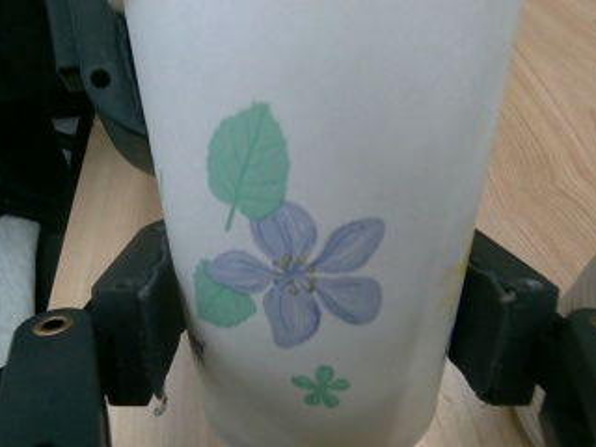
- Range to the cup at pixel (x=315, y=231)?
- 0.058 m
- Range to point (x=30, y=289)?
- 0.265 m
- Range to point (x=442, y=228)?
- 0.063 m
- Range to point (x=338, y=371)?
- 0.071 m
- Range to point (x=135, y=339)?
- 0.068 m
- Range to point (x=112, y=230)?
- 0.266 m
